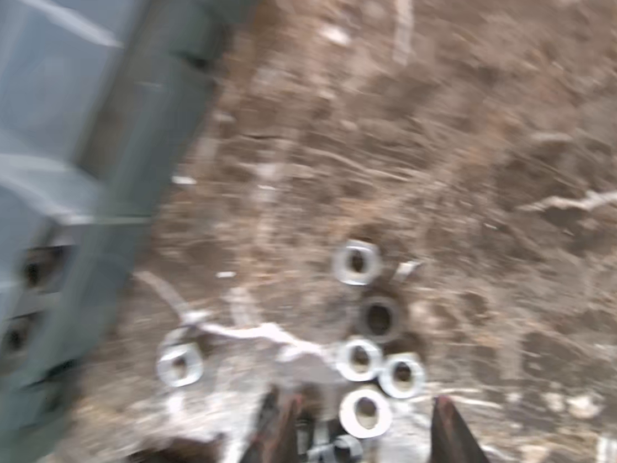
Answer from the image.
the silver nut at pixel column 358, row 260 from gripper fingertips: 11 cm.
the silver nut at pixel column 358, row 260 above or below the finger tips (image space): Above.
